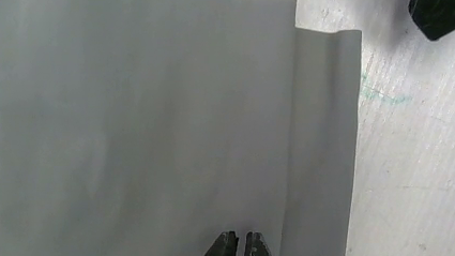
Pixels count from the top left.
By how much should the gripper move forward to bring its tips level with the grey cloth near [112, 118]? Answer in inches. 1.3in
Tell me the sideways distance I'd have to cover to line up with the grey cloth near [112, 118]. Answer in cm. left: 4.7cm
